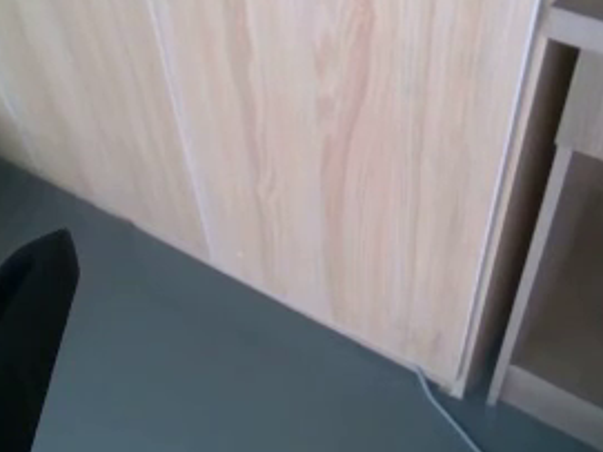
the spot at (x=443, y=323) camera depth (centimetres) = 84.0
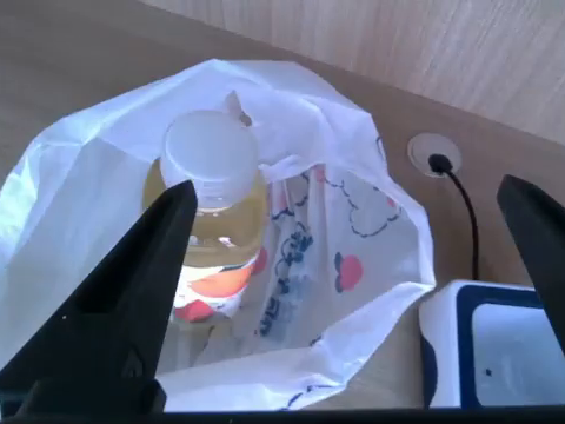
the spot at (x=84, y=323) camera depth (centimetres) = 7.4
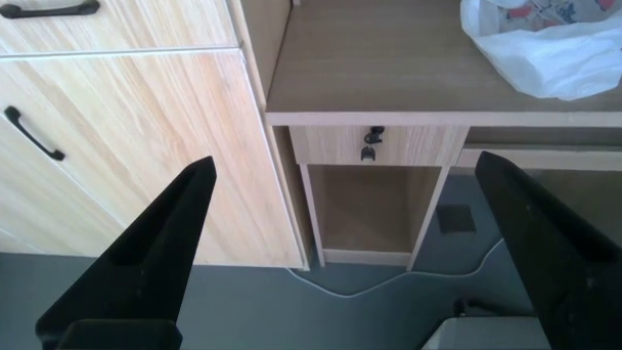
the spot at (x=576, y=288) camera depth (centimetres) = 7.9
